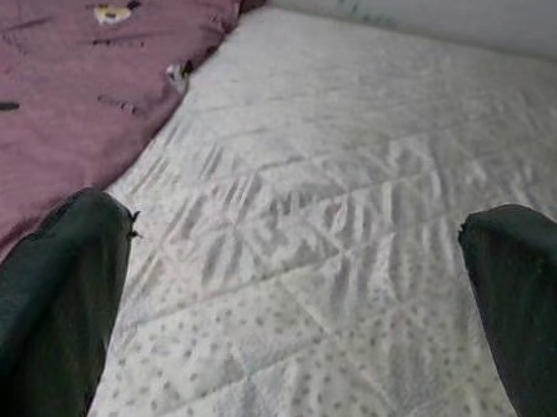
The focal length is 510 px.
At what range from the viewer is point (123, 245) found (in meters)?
0.094

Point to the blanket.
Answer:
(8, 114)

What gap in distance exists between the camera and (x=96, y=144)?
71.0 centimetres

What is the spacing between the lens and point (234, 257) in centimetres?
60.2

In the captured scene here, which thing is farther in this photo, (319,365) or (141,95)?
(141,95)

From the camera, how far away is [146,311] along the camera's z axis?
20.55 inches

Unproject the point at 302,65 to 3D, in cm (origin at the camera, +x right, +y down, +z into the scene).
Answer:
(5.1, -30.8, 109.7)

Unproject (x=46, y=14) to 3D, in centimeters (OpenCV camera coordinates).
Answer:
(-49.1, -41.1, 104.8)

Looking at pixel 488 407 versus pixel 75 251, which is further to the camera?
pixel 488 407

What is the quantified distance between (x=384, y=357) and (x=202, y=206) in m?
0.297

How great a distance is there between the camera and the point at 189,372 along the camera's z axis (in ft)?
1.557

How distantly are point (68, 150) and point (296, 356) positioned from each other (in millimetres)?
422

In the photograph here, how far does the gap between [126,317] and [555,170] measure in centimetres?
74.9

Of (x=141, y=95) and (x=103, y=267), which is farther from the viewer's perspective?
(x=141, y=95)

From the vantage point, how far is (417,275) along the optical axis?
62.6cm

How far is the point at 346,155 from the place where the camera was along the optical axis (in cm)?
82.5

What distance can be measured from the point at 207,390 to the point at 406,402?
0.608 ft

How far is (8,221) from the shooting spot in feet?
1.798
